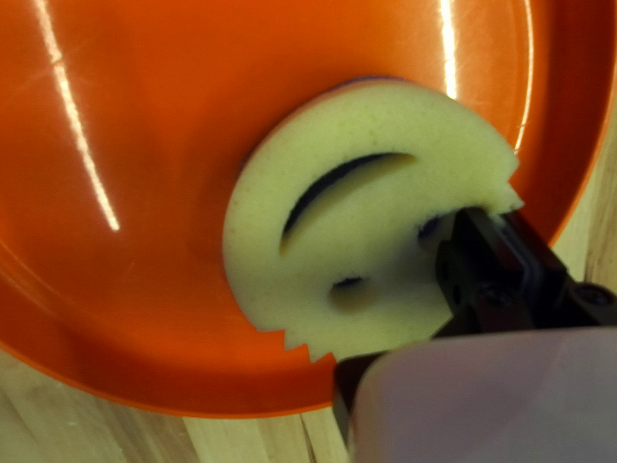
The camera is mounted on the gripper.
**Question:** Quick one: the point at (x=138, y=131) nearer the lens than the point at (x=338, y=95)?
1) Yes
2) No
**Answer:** 2)

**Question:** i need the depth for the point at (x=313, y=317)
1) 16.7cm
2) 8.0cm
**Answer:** 1)

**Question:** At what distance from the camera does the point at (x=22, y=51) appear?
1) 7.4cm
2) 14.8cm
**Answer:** 2)

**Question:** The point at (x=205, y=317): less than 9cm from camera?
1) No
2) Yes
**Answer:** 1)

